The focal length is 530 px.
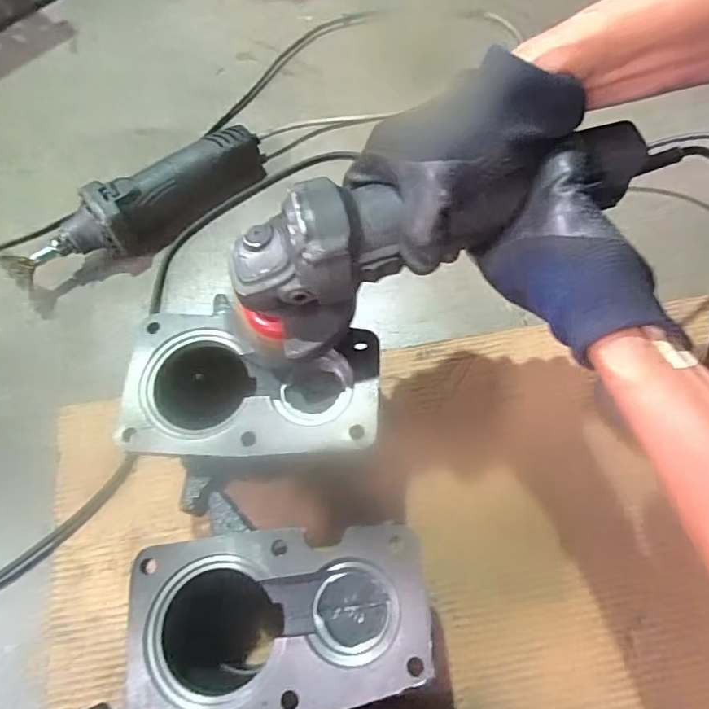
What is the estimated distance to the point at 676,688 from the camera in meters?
0.42

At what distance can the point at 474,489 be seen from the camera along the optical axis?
485 millimetres

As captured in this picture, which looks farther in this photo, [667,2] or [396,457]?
[396,457]

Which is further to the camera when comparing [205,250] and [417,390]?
[205,250]

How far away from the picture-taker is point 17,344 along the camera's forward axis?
0.55 meters

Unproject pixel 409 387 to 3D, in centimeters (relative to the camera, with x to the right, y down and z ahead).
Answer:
(5.3, 3.2, 51.2)

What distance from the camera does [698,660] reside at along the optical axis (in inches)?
16.78

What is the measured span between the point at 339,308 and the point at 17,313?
0.40 meters

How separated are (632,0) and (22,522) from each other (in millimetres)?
592

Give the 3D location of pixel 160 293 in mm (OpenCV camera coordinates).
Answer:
(-208, -66, 571)

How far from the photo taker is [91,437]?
512mm

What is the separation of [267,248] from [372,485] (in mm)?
254

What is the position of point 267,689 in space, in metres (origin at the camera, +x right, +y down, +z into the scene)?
(-0.052, 0.200, 0.319)

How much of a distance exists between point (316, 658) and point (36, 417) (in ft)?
1.20

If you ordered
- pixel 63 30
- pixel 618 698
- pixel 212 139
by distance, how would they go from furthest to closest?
pixel 63 30, pixel 212 139, pixel 618 698

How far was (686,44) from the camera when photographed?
27.2cm

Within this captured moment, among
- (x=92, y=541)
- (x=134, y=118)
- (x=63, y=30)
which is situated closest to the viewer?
(x=92, y=541)

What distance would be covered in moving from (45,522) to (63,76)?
57.7 cm

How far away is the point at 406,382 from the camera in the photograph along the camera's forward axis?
1.682ft

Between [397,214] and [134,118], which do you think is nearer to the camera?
[397,214]

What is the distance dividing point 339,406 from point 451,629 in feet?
0.72

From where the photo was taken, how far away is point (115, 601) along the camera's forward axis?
1.482 ft

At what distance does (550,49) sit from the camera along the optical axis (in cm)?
27.1
